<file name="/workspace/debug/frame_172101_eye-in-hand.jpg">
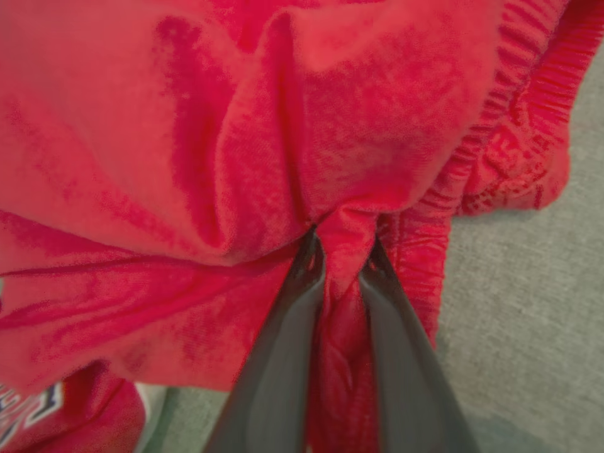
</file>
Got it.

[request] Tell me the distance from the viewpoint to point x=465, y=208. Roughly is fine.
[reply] 9 centimetres
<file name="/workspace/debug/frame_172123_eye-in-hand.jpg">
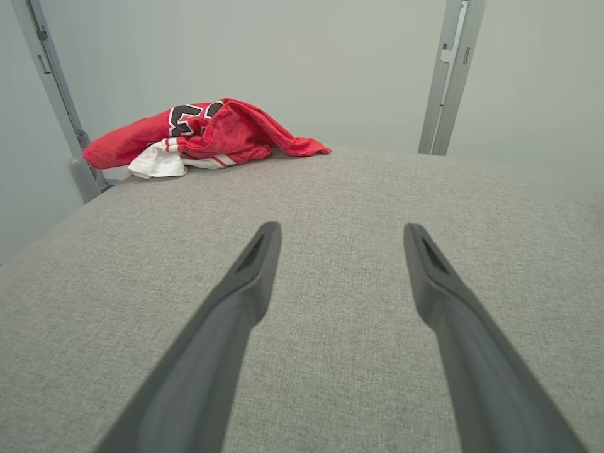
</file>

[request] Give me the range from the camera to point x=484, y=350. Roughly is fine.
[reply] 6 centimetres
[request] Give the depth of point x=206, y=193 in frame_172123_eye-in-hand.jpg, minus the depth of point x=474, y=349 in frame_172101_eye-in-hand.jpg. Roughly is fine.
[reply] 29 centimetres
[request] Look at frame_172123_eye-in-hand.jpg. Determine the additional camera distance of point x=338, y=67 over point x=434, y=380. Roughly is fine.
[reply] 52 centimetres
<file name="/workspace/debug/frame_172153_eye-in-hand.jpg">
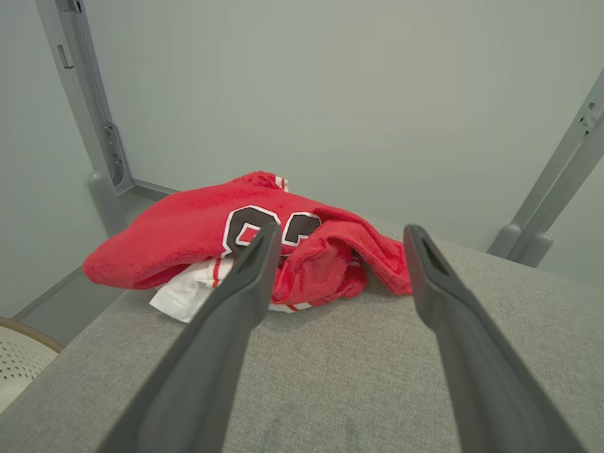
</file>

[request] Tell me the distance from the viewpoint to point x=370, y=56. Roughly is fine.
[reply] 52 centimetres
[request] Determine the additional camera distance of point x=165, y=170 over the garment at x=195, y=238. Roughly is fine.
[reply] 61 centimetres
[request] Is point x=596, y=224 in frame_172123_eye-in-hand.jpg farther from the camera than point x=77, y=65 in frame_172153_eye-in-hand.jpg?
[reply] No
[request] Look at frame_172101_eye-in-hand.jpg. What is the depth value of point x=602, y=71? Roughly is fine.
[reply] 9 centimetres
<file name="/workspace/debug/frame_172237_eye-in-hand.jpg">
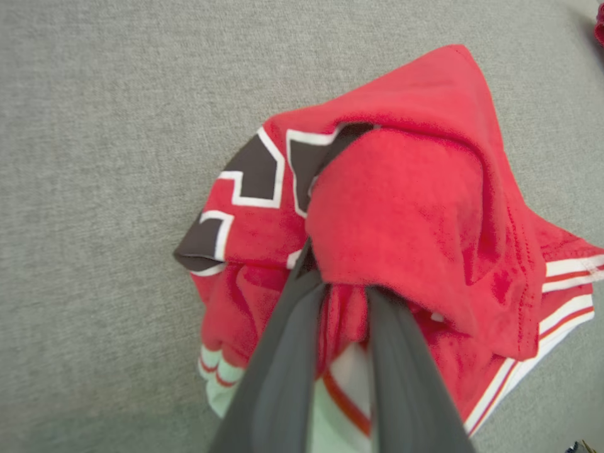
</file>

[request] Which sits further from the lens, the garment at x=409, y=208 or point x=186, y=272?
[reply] Point x=186, y=272
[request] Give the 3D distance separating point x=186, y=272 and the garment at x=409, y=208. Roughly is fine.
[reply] 9 centimetres
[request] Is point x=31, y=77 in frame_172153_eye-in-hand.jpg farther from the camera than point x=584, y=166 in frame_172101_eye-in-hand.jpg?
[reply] Yes
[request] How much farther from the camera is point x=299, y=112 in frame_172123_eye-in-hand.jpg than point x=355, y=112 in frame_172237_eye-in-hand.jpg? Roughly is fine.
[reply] 70 centimetres
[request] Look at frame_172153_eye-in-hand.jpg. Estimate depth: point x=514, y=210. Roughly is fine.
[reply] 58 centimetres
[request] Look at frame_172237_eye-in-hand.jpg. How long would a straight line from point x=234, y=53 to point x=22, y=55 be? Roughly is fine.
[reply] 9 centimetres
